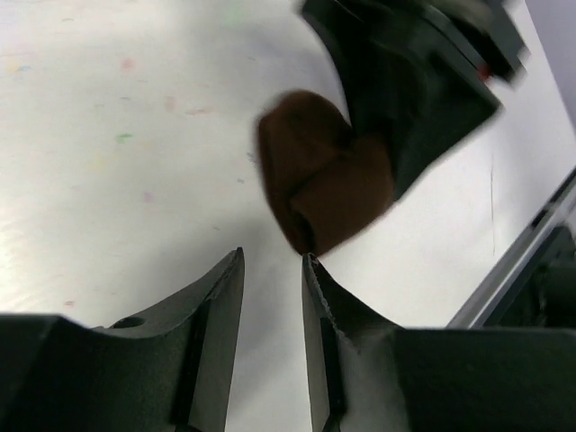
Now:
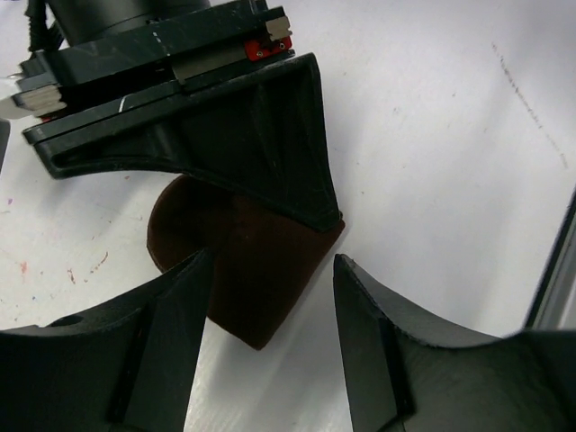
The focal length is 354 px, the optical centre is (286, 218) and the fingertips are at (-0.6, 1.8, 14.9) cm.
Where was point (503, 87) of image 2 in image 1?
[486, 187]
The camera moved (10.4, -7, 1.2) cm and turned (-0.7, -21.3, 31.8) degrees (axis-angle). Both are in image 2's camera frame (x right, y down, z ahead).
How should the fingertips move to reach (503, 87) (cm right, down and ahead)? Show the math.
Same point in image 1: (486, 187)
Lens distortion: small
With the camera's turn undone = (486, 187) rotated by (0.7, 21.3, -31.8) degrees = (638, -8)
Parallax in x = 638 - 503 = 135 px
Pixels from centre = 638 - 286 = 352 px
Depth = (focal length × move right - pixels from centre × move ahead) / parallax = (354 × 10.4 - 352 × 1.2) / 135 = (3681.6 - 422.4) / 135 = 3259.2 / 135 = 24.1 cm
Right of the camera ≈ 15.0 cm
Down from the camera ≈ -9.0 cm
From the fingertips = (right, down, depth) - fingertips = (15.0, -9.0, 24.1) - (-0.6, 1.8, 14.9) = (15.6, -10.8, 9.2) cm
Between the fingers? no
